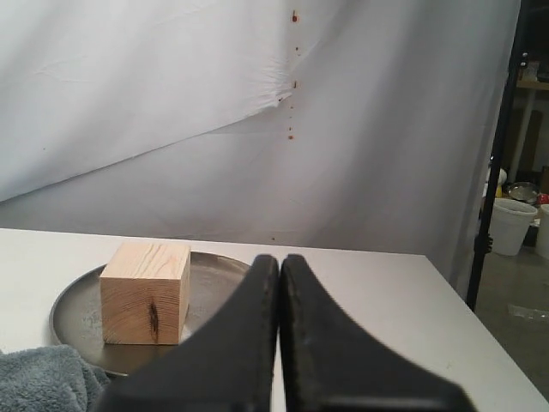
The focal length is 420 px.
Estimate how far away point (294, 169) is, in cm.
100.4
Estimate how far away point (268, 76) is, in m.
0.939
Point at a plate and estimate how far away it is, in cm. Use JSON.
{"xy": [216, 275], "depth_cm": 60.7}
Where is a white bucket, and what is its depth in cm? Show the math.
Location: (511, 216)
Edge pixels: (504, 254), (517, 201)
Size in pixels = √((517 − 504)² + (254 − 201)²) = 55 px
Physical size ≈ 40.2 cm
Depth = focal length × physical size / size in pixels = 420 × 40.2 / 55 = 307.0 cm
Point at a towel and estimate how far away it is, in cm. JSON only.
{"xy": [50, 378], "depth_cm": 30.8}
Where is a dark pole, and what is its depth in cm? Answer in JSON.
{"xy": [483, 238], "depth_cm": 99.8}
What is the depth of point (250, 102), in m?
0.952
